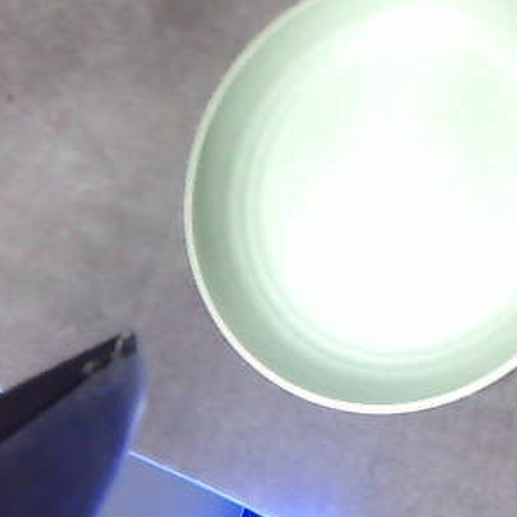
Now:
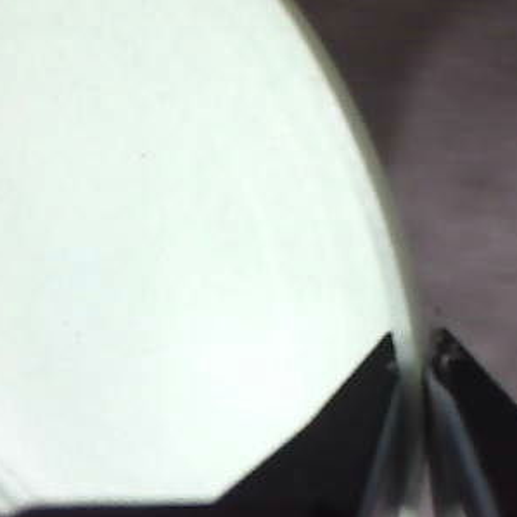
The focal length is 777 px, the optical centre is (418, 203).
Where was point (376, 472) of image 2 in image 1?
on the gripper
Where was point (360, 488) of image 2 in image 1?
on the gripper
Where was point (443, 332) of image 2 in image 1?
on the gripper
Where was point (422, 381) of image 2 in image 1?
on the gripper
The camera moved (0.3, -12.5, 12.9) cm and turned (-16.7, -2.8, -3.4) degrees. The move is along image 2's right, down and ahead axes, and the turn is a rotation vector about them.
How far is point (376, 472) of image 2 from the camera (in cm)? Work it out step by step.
Same point in image 1: it moves with the camera, so can't triangulate
Depth ≈ 8.8 cm
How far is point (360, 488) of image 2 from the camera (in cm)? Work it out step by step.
Same point in image 1: it moves with the camera, so can't triangulate
Depth ≈ 8.3 cm
